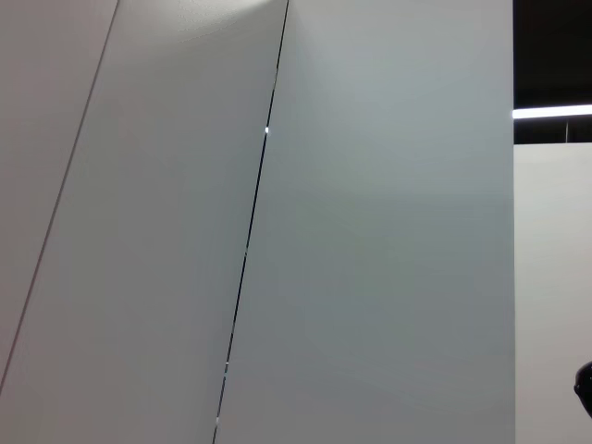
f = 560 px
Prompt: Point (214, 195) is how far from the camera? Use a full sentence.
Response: The distance from the camera to point (214, 195) is 81.3 cm.

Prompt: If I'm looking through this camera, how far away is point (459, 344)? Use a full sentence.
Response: The z-distance from the camera to point (459, 344) is 76.3 cm.

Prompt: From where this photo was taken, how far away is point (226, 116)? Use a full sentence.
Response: The z-distance from the camera to point (226, 116) is 85.5 cm.

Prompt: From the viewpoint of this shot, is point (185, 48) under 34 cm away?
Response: No

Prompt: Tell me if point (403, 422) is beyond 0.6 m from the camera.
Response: Yes

